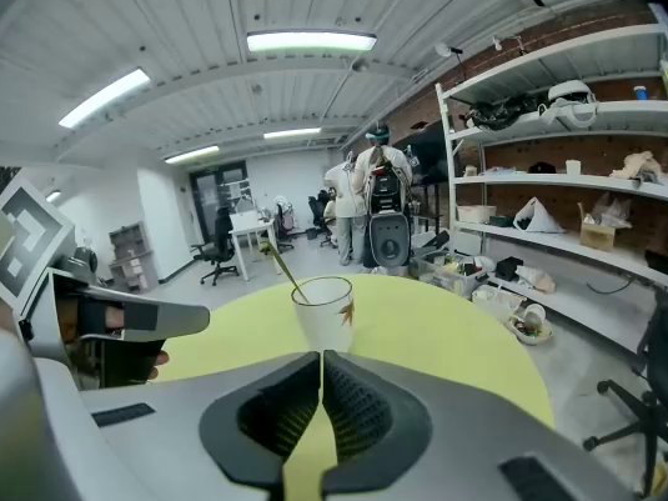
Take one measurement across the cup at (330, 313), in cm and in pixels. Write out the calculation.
Physical span ≈ 7.1 cm
Edge pixels: (297, 318), (352, 311)
Apparent span = sqrt((352 - 297)^2 + (318 - 311)^2) = 55 px
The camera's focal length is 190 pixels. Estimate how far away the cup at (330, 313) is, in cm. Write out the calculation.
Depth = focal length * physical span / apparent span = 190 * 7.1 / 55 = 24.5 cm
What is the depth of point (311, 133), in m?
4.98
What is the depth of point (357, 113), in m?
4.24
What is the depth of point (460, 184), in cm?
216.7
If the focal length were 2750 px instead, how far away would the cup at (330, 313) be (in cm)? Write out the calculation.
Depth = focal length * physical span / apparent span = 2750 * 7.1 / 55 = 355.0 cm
